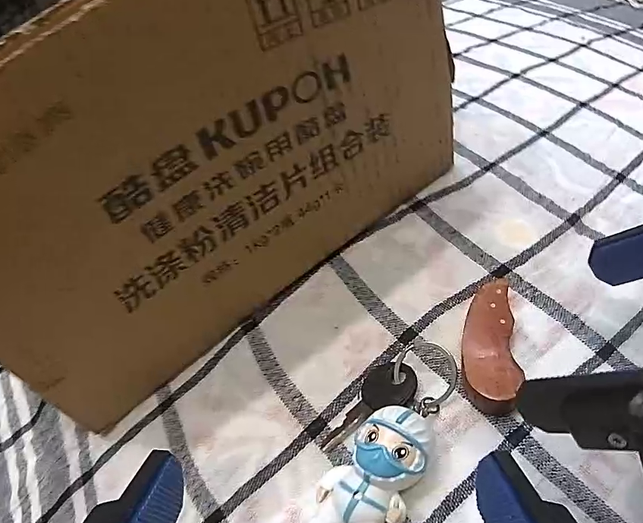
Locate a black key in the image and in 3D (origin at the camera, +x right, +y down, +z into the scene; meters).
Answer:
(384, 390), at (0.023, 0.047, 0.166)

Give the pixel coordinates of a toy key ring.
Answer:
(375,477)

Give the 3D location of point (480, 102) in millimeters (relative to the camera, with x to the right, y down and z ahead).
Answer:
(106, -110, 291)

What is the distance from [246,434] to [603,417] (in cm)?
13.1

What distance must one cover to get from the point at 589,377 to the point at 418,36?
0.15 metres

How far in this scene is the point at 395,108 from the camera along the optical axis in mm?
196

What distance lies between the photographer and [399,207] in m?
0.24

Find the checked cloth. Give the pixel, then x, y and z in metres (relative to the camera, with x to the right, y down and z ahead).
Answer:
[599, 138], at (0.168, -0.082, 0.244)

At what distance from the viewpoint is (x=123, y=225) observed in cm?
14.7

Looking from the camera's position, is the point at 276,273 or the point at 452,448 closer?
the point at 452,448

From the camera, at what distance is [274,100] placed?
15.9 centimetres

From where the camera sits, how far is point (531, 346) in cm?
16.7

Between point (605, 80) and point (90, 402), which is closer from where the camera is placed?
point (90, 402)

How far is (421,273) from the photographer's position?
205 mm

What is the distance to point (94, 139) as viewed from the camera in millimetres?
126

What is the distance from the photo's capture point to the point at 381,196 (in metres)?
0.22

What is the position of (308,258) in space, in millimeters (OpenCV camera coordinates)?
(-6, -1, 214)

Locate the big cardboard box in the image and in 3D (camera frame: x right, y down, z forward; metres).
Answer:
(182,176), at (-0.047, -0.030, 0.153)

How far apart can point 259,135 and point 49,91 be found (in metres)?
0.08

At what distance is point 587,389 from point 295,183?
0.13 metres

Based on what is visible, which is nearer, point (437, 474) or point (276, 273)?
point (437, 474)
